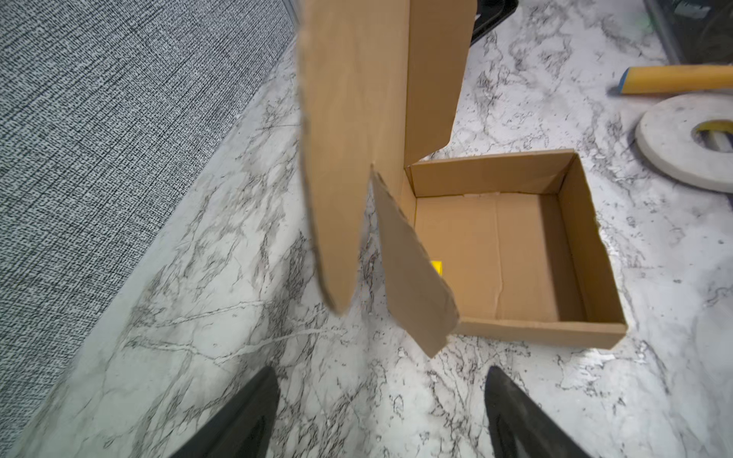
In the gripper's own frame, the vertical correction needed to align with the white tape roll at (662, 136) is 2 inches up.
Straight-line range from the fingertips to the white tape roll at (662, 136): 14 inches.
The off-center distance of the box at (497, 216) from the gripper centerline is 5 inches to the right.
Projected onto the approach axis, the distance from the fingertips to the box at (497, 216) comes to 7 inches.
